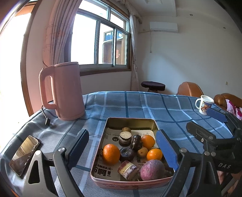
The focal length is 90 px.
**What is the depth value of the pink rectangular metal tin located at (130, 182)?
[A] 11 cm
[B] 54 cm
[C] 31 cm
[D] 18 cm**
[A]

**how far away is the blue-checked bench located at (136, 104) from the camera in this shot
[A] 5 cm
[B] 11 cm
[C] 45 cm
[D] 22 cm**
[C]

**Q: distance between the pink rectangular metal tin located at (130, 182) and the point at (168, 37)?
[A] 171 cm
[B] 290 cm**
[B]

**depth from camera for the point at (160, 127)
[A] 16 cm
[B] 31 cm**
[B]

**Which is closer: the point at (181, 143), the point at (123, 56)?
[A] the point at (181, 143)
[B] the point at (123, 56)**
[A]

